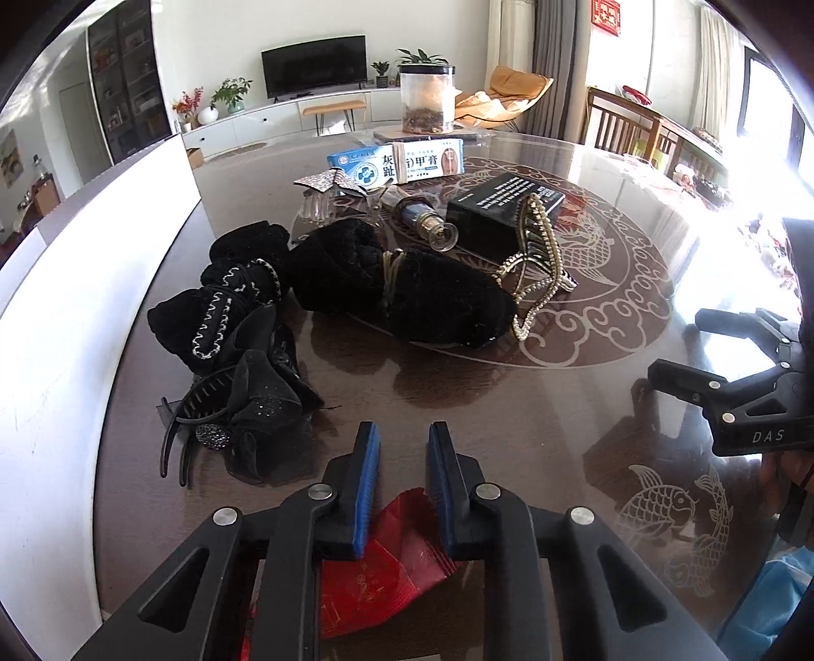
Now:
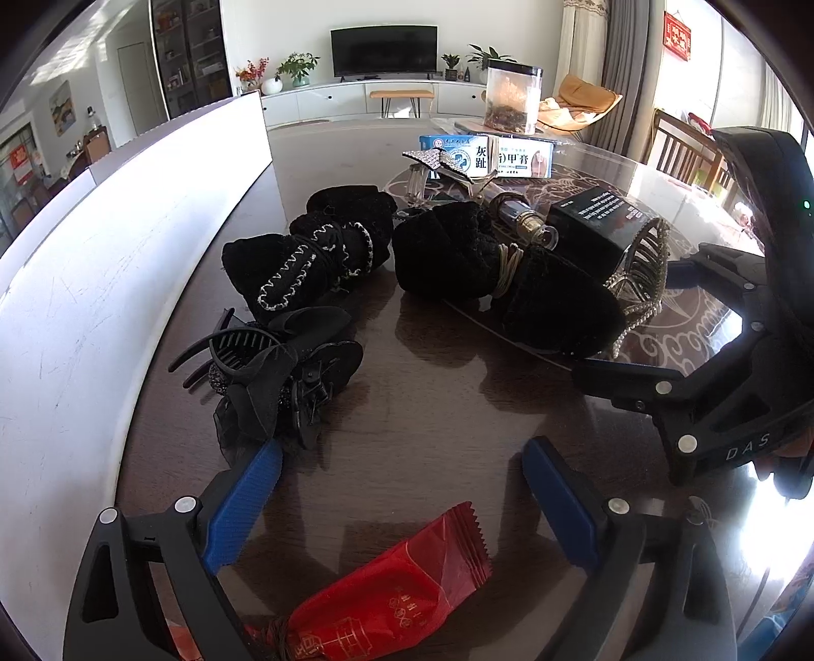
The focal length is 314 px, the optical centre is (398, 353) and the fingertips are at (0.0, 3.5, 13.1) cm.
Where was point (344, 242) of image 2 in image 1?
[251, 280]
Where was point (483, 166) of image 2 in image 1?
[391, 174]
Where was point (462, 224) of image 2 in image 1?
[340, 242]
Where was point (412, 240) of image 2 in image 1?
[300, 265]
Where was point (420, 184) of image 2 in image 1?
[320, 205]
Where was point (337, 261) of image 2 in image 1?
[250, 298]
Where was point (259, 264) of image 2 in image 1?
[183, 320]
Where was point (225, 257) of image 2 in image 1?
[150, 322]
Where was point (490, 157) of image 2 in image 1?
[397, 164]
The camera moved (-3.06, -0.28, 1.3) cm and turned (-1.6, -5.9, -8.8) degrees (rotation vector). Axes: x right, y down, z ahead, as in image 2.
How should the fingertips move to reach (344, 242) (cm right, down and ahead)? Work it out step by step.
Same point in image 1: (251, 280)
Lens distortion: too large to triangulate
Estimated depth: about 14.0 cm
Right of the camera: about -2.6 cm
Down from the camera: about -5.2 cm
From the fingertips = (right, down, depth) - fingertips = (-2.6, -5.2, 14.0) - (0.0, 3.5, 13.1) = (-2.6, -8.7, 0.9) cm
Would closing now pinch that exact spot? no
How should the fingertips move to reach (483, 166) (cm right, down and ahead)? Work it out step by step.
Same point in image 1: (391, 174)
Lens distortion: too large to triangulate
Estimated depth: about 24.3 cm
Right of the camera: about 7.7 cm
Down from the camera: about -17.1 cm
From the fingertips = (right, down, depth) - fingertips = (7.7, -17.1, 24.3) - (0.0, 3.5, 13.1) = (7.7, -20.6, 11.2) cm
Would closing now pinch that exact spot? no
